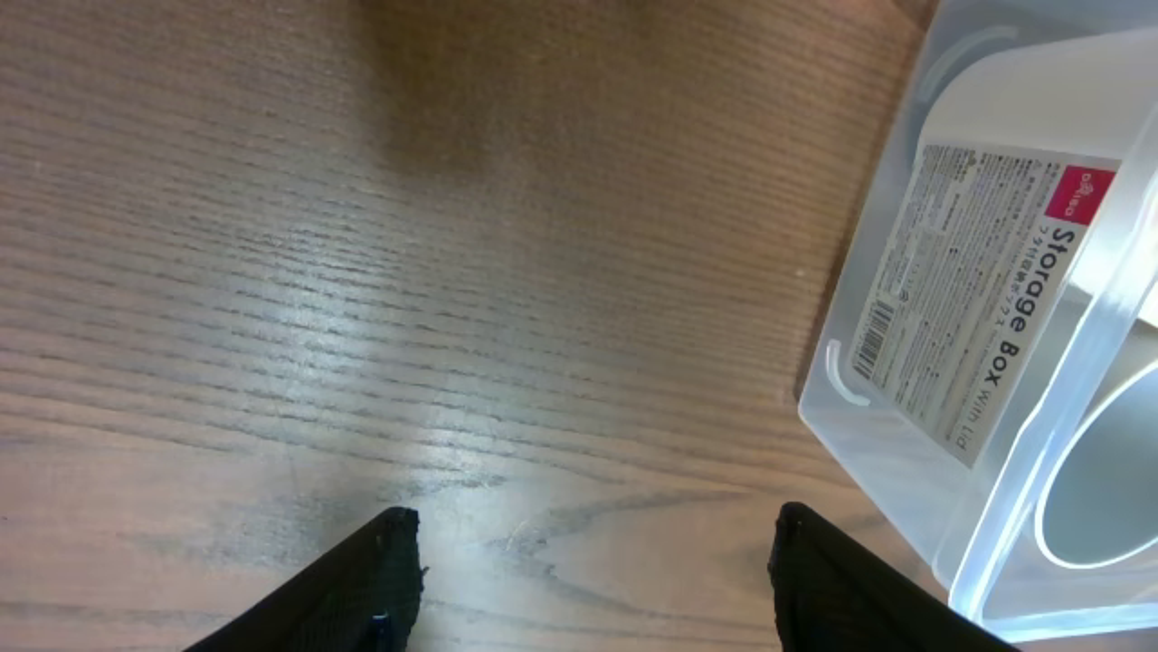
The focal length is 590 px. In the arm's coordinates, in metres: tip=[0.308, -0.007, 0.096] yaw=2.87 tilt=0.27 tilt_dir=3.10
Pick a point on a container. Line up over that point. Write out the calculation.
Container: at (979, 399)
Going straight down, the gripper lands at: (499, 308)
Gap right in the picture: about 0.108 m
Gap up in the picture: about -0.002 m
Picture right, in the arm's axes = (cos(yaw), sin(yaw)) = (cos(2.87), sin(2.87)) = (-0.963, 0.268)
Picture up, in the arm's axes = (-sin(yaw), cos(yaw)) = (-0.268, -0.963)
Move = gap right * picture right + gap up * picture up = 0.108 * (-0.963, 0.268) + (-0.002) * (-0.268, -0.963) = (-0.103, 0.031) m
Target = tip + move = (0.308, -0.007) + (-0.103, 0.031) = (0.205, 0.024) m
Length of the move = sqrt((-0.103)^2 + 0.031^2) = 0.108 m
Lined up before the move (within 0.02 m)? 0.108 >= 0.02, so no
